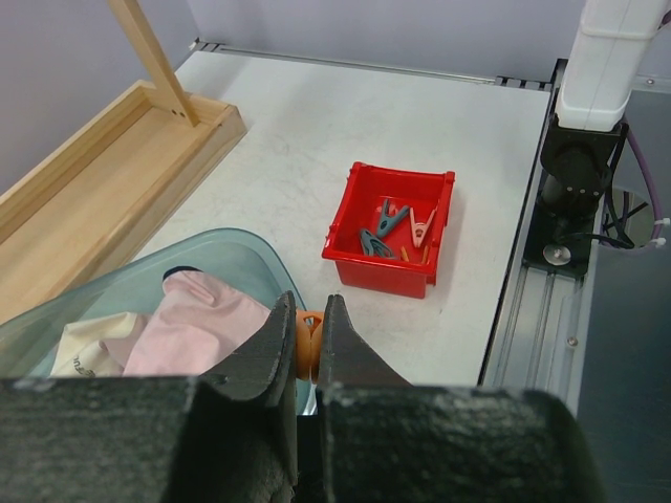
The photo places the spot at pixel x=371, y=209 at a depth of 0.548 m.
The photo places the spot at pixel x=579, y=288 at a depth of 0.459 m.
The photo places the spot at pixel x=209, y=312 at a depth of 0.443 m.
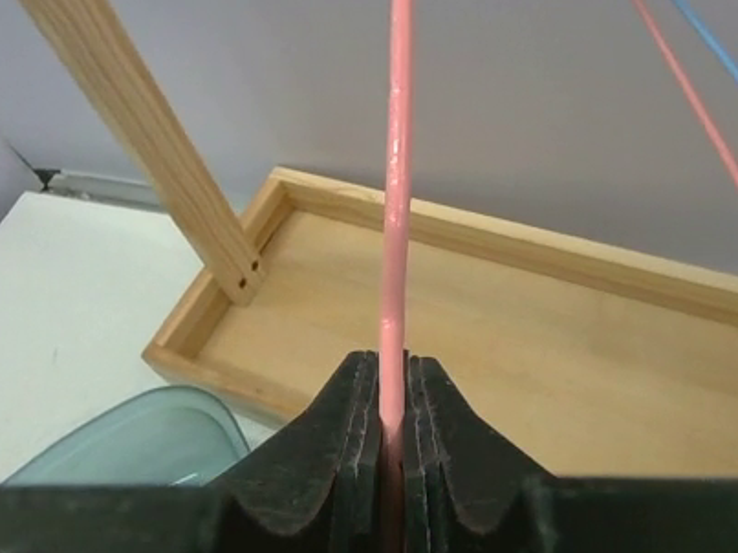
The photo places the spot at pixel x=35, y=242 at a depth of 0.842 m.
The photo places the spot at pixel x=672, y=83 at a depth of 0.479 m.
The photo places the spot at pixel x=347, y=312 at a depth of 0.674 m.
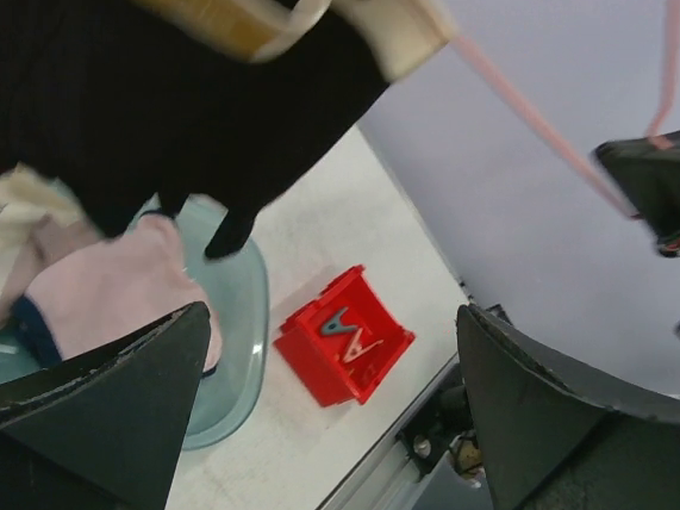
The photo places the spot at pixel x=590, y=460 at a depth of 0.067 m.
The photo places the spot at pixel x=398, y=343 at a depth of 0.599 m.
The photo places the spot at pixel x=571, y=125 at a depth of 0.739 m.
